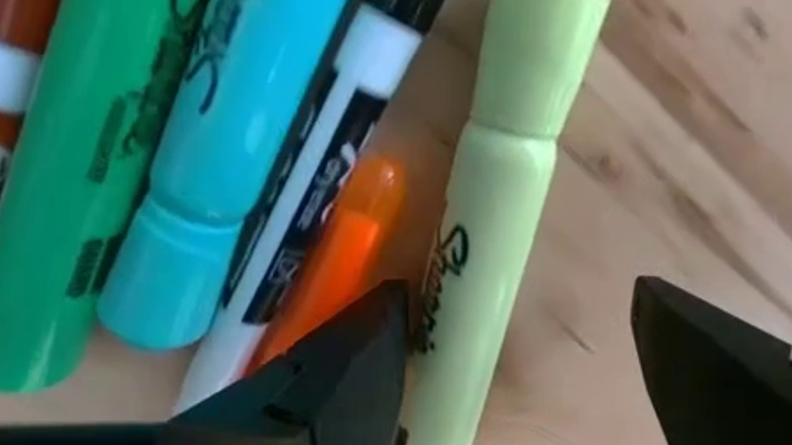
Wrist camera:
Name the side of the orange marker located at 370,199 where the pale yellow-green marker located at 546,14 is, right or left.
Right.
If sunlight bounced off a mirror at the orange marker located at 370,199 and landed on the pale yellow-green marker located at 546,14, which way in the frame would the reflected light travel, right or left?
Right.
